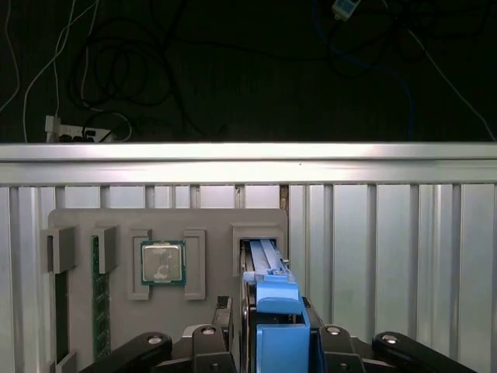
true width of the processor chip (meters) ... 0.035
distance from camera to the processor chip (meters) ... 0.254
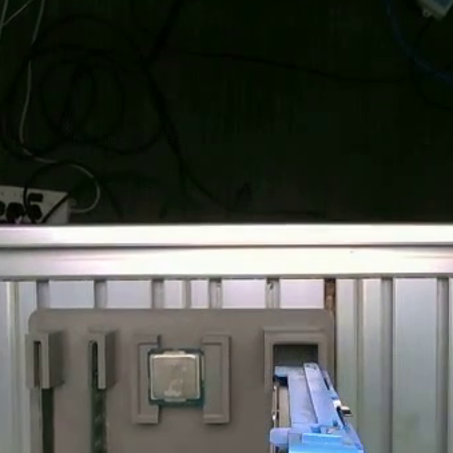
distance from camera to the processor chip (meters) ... 0.348
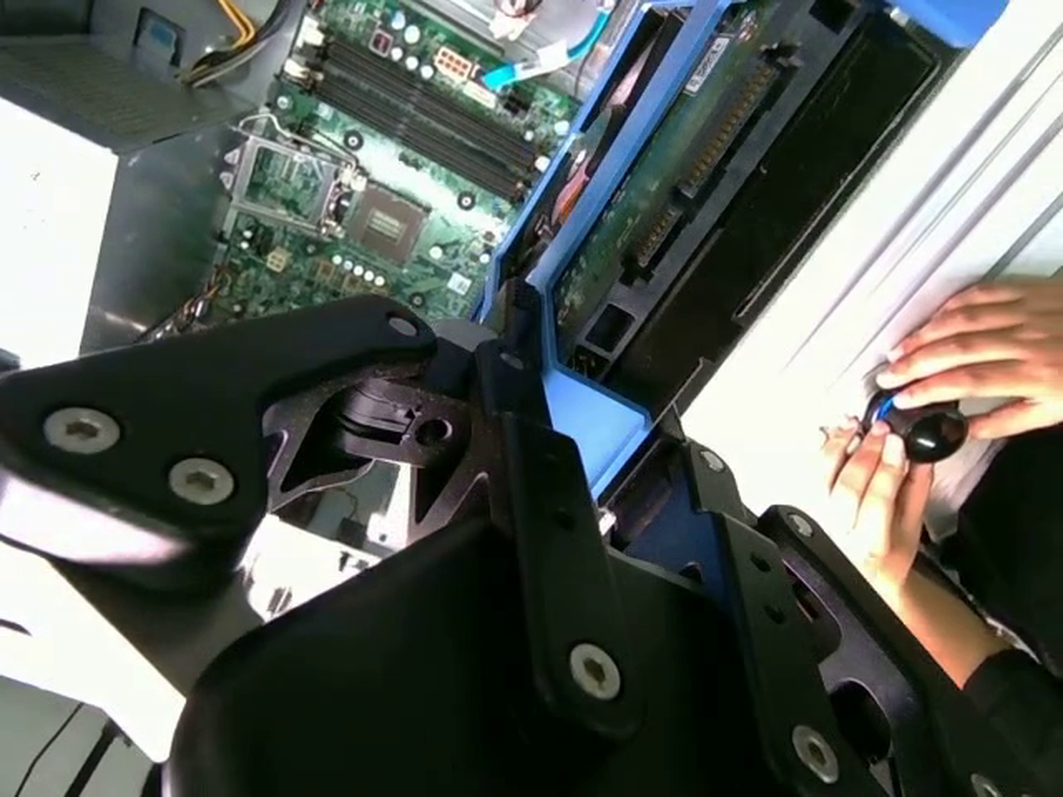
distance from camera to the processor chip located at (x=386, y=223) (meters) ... 0.411
